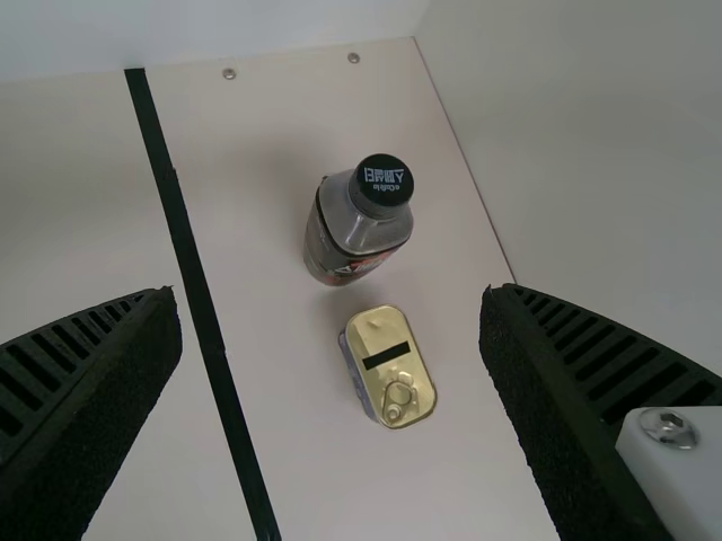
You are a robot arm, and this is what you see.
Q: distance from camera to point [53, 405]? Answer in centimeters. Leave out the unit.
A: 7.1
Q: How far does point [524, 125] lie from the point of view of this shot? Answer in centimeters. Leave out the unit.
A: 41.0
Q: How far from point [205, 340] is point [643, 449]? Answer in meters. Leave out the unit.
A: 0.369
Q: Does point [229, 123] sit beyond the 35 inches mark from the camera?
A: no
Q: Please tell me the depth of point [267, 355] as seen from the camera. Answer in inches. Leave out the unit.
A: 15.5
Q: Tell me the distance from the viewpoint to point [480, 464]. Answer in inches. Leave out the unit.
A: 16.2
